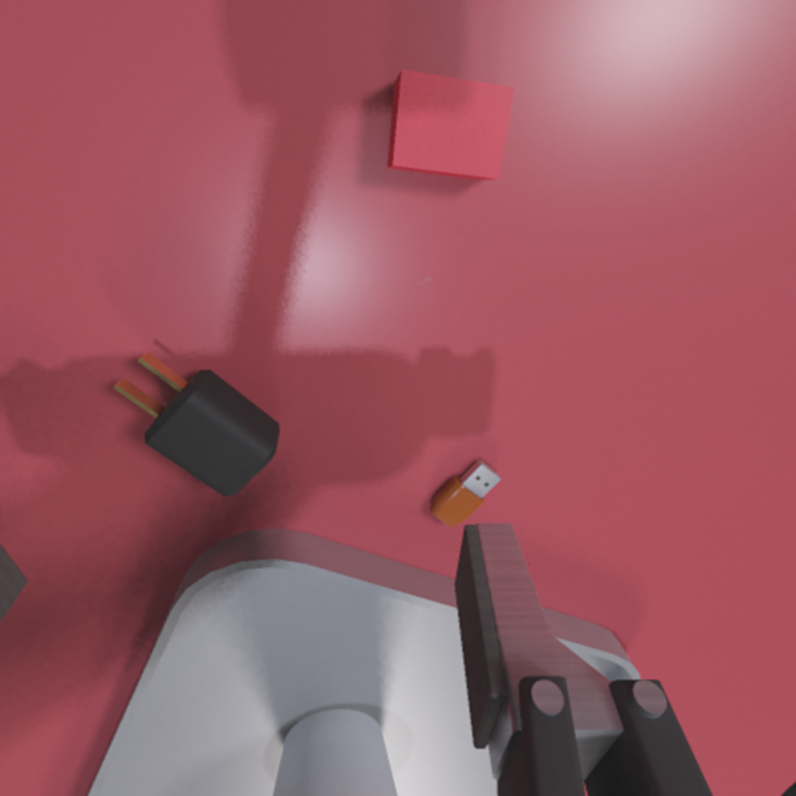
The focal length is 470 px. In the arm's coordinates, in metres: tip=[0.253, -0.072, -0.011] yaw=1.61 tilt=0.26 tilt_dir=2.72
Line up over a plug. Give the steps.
Plug: pixel (206, 428)
Where the gripper would land: (275, 400)
Error right in the picture ~ -0.019 m
Error up in the picture ~ 0.002 m
Picture right, in the arm's axes = (cos(yaw), sin(yaw)) = (cos(1.61), sin(1.61)) = (-0.039, 0.999)
Picture up, in the arm's axes = (-sin(yaw), cos(yaw)) = (-0.999, -0.039)
Move = error right * picture right + error up * picture up = -0.019 * (-0.039, 0.999) + 0.002 * (-0.999, -0.039) = (-0.001, -0.019) m
Target = tip + move = (0.253, -0.072) + (-0.001, -0.019) = (0.252, -0.091) m
Distance to move = sqrt((-0.001)**2 + (-0.019)**2) = 0.019 m
Lined up before the move (within 0.02 m)? 0.019 < 0.02, so yes
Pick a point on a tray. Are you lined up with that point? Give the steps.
Tray: pixel (307, 665)
Where the gripper would land: (275, 400)
Error right in the picture ~ 0.006 m
Error up in the picture ~ -0.140 m
Picture right, in the arm's axes = (cos(yaw), sin(yaw)) = (cos(1.61), sin(1.61)) = (-0.039, 0.999)
Picture up, in the arm's axes = (-sin(yaw), cos(yaw)) = (-0.999, -0.039)
Move = error right * picture right + error up * picture up = 0.006 * (-0.039, 0.999) + (-0.140) * (-0.999, -0.039) = (0.140, 0.011) m
Target = tip + move = (0.253, -0.072) + (0.140, 0.011) = (0.393, -0.061) m
Distance to move = sqrt(0.140**2 + 0.011**2) = 0.140 m
Lined up (within 0.02 m)? 0.140 >= 0.02, so no
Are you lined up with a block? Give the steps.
Block: pixel (448, 125)
Where the gripper would land: (275, 400)
Error right in the picture ~ 0.057 m
Error up in the picture ~ 0.092 m
Picture right, in the arm's axes = (cos(yaw), sin(yaw)) = (cos(1.61), sin(1.61)) = (-0.039, 0.999)
Picture up, in the arm's axes = (-sin(yaw), cos(yaw)) = (-0.999, -0.039)
Move = error right * picture right + error up * picture up = 0.057 * (-0.039, 0.999) + 0.092 * (-0.999, -0.039) = (-0.094, 0.053) m
Target = tip + move = (0.253, -0.072) + (-0.094, 0.053) = (0.159, -0.019) m
Distance to move = sqrt((-0.094)**2 + 0.053**2) = 0.108 m
Lined up (within 0.02 m)? 0.108 >= 0.02, so no
